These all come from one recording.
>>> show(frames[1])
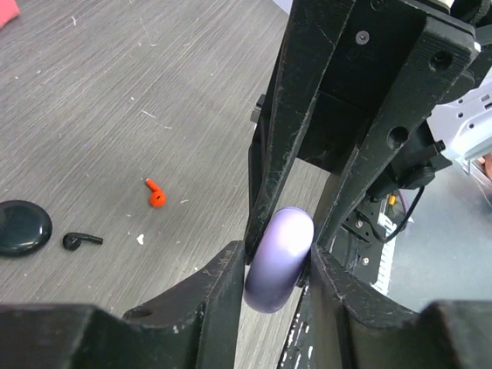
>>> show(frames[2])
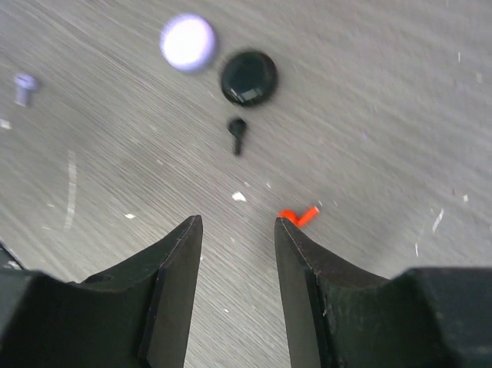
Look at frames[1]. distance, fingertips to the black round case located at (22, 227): 24.1 centimetres
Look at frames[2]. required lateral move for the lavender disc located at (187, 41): Left
